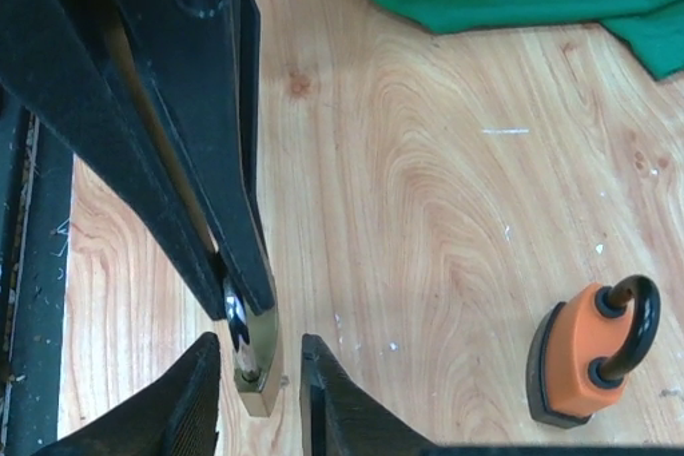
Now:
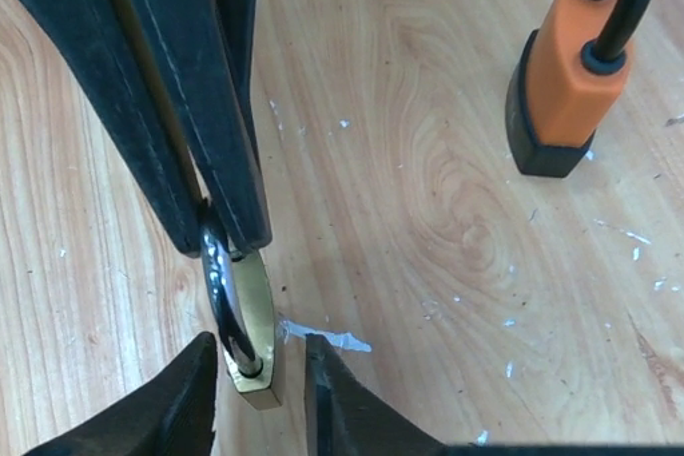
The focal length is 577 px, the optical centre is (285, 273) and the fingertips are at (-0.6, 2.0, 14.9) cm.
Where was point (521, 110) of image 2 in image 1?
[539, 374]
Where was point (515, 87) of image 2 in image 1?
[537, 349]
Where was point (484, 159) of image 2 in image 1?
[503, 400]
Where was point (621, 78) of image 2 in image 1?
[618, 392]
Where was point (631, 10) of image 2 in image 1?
[634, 350]
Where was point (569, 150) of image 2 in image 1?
[572, 419]
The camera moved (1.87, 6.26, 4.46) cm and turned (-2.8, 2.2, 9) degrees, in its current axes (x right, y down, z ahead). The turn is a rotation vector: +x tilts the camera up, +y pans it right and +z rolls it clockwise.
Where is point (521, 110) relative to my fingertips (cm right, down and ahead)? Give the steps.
In image 1: (539, 374)
Lens distortion: small
Without the rotation = (539, 374) rotated by (2.8, -2.2, -9) degrees = (522, 306)
Disparity in y = 306 - 110 = 196 px
Pixels from centre = 306 - 273 = 33 px
Depth = (focal length * move down - pixels from centre * move ahead) / disparity = (577 * 6.26 - 33 * 4.46) / 196 = (3612.02 - 147.18) / 196 = 3464.84 / 196 = 17.7 cm
Right of the camera = (x - centre x) * depth / focal length = (521 - 285) * 17.7 / 577 = 7.2 cm
Down from the camera = (y - centre y) * depth / focal length = (110 - 273) * 17.7 / 577 = -5.0 cm
From the fingertips = (right, down, depth) - fingertips = (7.2, -5.0, 17.7) - (-0.6, 2.0, 14.9) = (7.8, -7.0, 2.8) cm
Would the fingertips close on that exact spot? no
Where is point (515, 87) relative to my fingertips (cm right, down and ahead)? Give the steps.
In image 1: (537, 349)
Lens distortion: small
Without the rotation = (537, 349) rotated by (2.8, -2.2, -9) degrees = (517, 282)
Disparity in y = 282 - 87 = 195 px
Pixels from centre = 282 - 273 = 9 px
Depth = (focal length * move down - pixels from centre * move ahead) / disparity = (577 * 6.26 - 9 * 4.46) / 195 = (3612.02 - 40.14) / 195 = 3571.88 / 195 = 18.3 cm
Right of the camera = (x - centre x) * depth / focal length = (515 - 285) * 18.3 / 577 = 7.3 cm
Down from the camera = (y - centre y) * depth / focal length = (87 - 273) * 18.3 / 577 = -5.9 cm
From the fingertips = (right, down, depth) - fingertips = (7.3, -5.9, 18.3) - (-0.6, 2.0, 14.9) = (7.9, -7.9, 3.4) cm
Would the fingertips close on that exact spot? no
